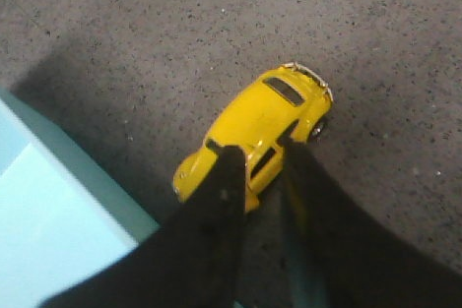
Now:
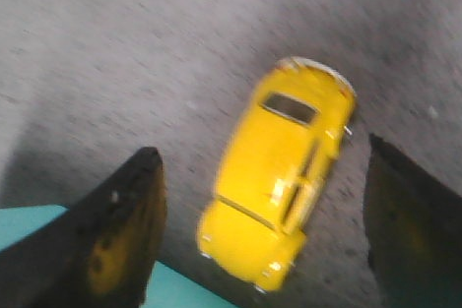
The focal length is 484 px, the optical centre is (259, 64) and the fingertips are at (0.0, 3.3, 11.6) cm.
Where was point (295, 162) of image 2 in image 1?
[277, 129]
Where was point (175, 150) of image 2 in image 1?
[173, 109]
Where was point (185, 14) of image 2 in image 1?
[217, 8]
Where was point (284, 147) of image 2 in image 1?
[271, 115]
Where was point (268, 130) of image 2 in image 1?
[264, 99]
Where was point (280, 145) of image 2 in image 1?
[269, 113]
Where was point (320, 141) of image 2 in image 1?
[299, 123]
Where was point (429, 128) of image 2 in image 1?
[379, 147]
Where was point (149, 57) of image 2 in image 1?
[176, 32]
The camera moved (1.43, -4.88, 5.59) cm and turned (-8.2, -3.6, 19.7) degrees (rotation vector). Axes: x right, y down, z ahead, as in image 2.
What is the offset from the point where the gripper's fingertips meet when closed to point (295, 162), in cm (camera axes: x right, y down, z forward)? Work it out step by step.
In image 1: (277, 129)
Lens distortion: small
Without the rotation = (277, 129) rotated by (8.2, 3.6, -19.7) degrees = (316, 46)
Disparity in y = 46 - 162 = -116 px
Pixels from centre = 46 - 64 = -18 px
Depth = (focal length · move down - pixels from centre · move ahead) / disparity = (484 · (-4.88) - (-18) · 5.59) / (-116) = (-2361.92 - (-100.62)) / (-116) = -2261.3 / (-116) = 19.5 cm
Right of the camera = (x - centre x) · depth / focal length = (295 - 259) · 19.5 / 484 = 1.5 cm
Down from the camera = (y - centre y) · depth / focal length = (162 - 64) · 19.5 / 484 = 3.9 cm
Offset = (right, down, depth) - fingertips = (1.5, 3.9, 19.5) - (0.0, 3.3, 11.6) = (1.5, 0.6, 7.9) cm
Would closing now pinch that exact spot? no
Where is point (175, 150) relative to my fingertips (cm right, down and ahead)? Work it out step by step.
In image 1: (173, 109)
Lens distortion: small
Without the rotation = (173, 109) rotated by (8.2, 3.6, -19.7) degrees = (212, 62)
Disparity in y = 62 - 150 = -88 px
Pixels from centre = 62 - 64 = -2 px
Depth = (focal length · move down - pixels from centre · move ahead) / disparity = (484 · (-4.88) - (-2) · 5.59) / (-88) = (-2361.92 - (-11.18)) / (-88) = -2350.74 / (-88) = 26.7 cm
Right of the camera = (x - centre x) · depth / focal length = (175 - 259) · 26.7 / 484 = -4.6 cm
Down from the camera = (y - centre y) · depth / focal length = (150 - 64) · 26.7 / 484 = 4.7 cm
Offset = (right, down, depth) - fingertips = (-4.6, 4.7, 26.7) - (0.0, 3.3, 11.6) = (-4.6, 1.4, 15.1) cm
Would closing now pinch that exact spot? no
